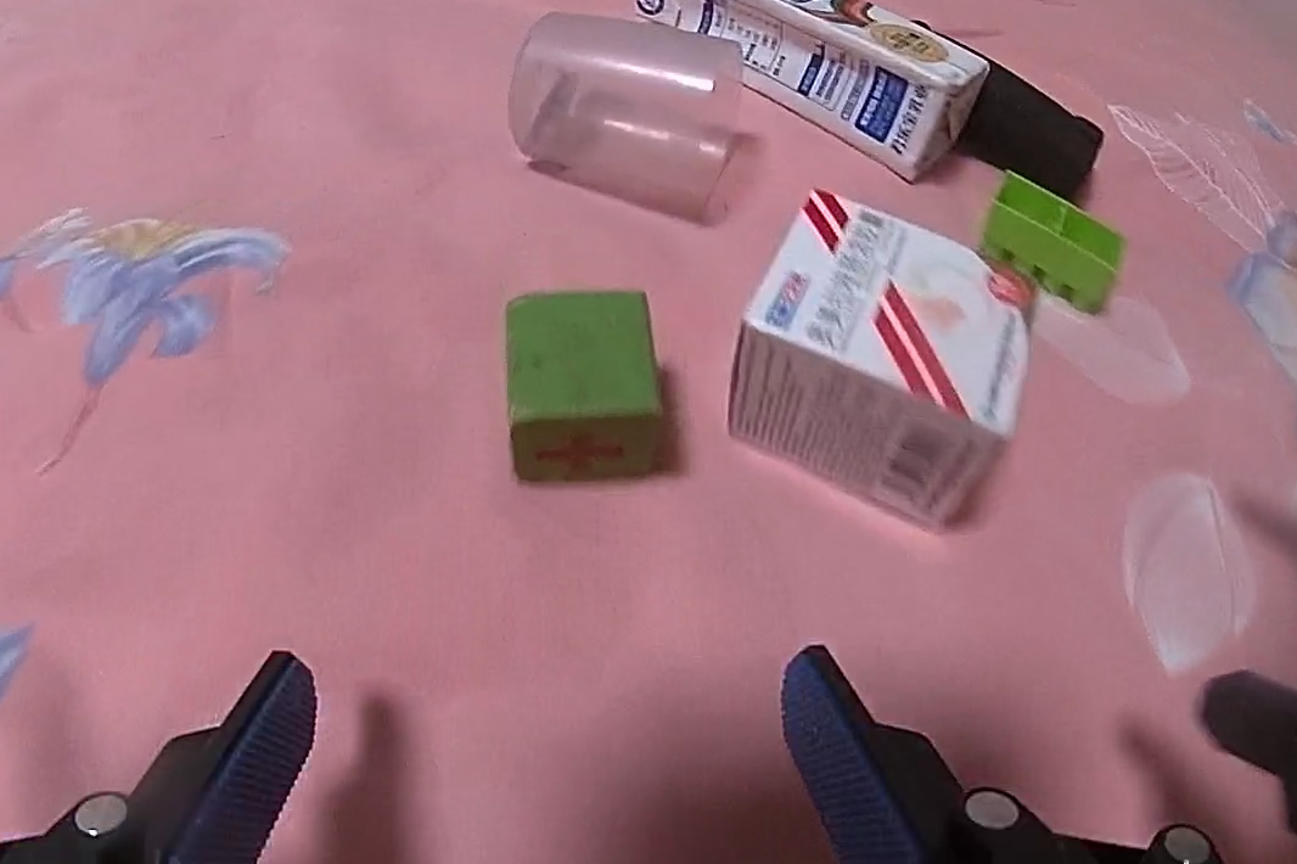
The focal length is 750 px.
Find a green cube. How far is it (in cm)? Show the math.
Location: (578, 387)
Edge pixels: (581, 291), (591, 481)
Size in pixels = √((591 - 581)² + (481 - 291)²) = 190 px
Actual size ≈ 3.9 cm
Depth = focal length · actual size / size in pixels = 750 · 3.9 / 190 = 15.4 cm
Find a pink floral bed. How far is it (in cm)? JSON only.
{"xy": [256, 65], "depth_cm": 25.2}
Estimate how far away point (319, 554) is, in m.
0.149
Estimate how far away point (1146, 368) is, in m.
0.166
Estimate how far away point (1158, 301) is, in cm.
18.0
